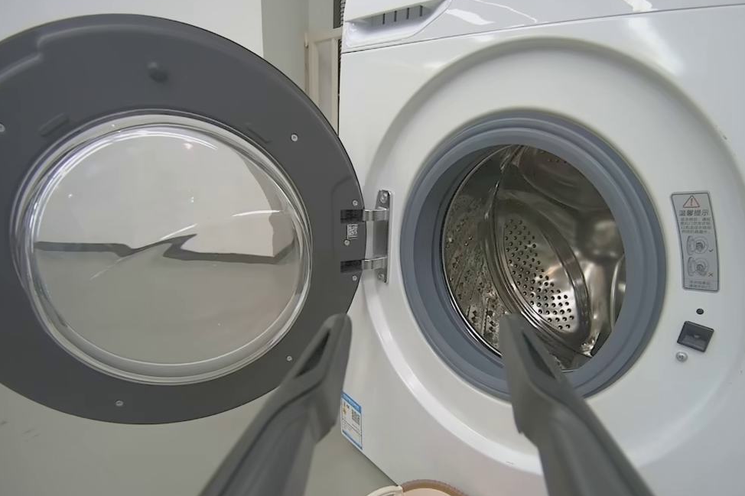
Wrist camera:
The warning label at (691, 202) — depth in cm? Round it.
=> 30 centimeters.
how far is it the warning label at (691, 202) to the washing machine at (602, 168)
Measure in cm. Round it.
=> Around 8 centimeters, point to point.
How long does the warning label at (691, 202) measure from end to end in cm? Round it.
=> Probably 8 centimeters.
